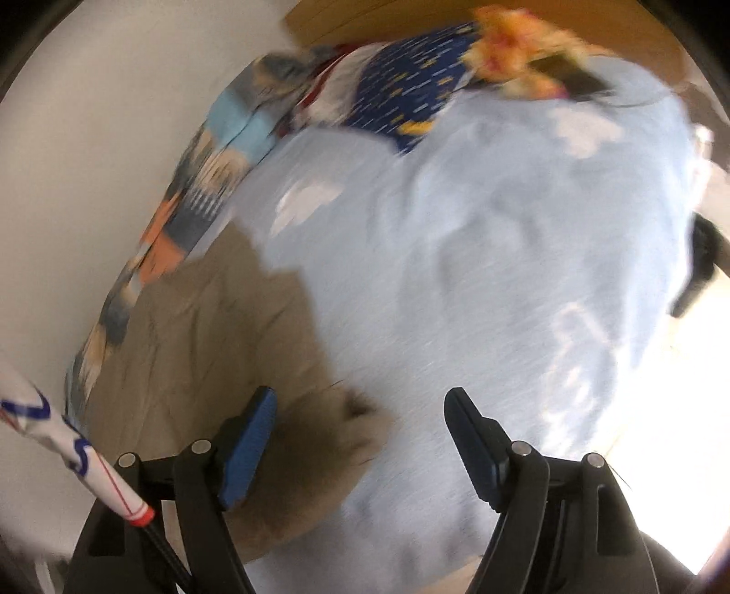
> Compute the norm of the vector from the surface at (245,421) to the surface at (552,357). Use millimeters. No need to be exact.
177 millimeters
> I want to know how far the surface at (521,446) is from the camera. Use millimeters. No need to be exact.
67 millimeters
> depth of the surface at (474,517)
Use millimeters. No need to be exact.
135 millimeters
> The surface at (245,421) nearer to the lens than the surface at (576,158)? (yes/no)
yes
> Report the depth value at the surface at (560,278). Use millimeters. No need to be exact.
163 millimeters
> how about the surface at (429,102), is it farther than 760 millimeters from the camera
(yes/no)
no
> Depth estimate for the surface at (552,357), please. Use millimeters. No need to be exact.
150 millimeters
